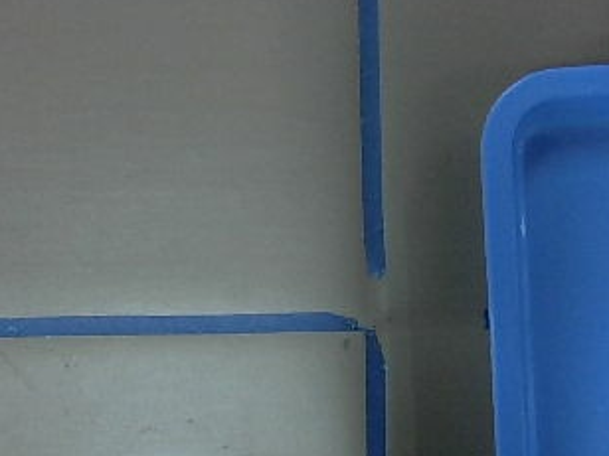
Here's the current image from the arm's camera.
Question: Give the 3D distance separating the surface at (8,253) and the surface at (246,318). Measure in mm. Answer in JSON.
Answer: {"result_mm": 128}

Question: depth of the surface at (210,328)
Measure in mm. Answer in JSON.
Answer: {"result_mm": 474}

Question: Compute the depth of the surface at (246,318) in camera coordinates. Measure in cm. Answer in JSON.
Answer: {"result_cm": 47}

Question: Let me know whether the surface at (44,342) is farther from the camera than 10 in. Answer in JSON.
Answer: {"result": true}

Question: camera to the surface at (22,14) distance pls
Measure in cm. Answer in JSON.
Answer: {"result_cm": 48}

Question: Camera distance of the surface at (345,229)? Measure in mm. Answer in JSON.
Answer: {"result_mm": 471}

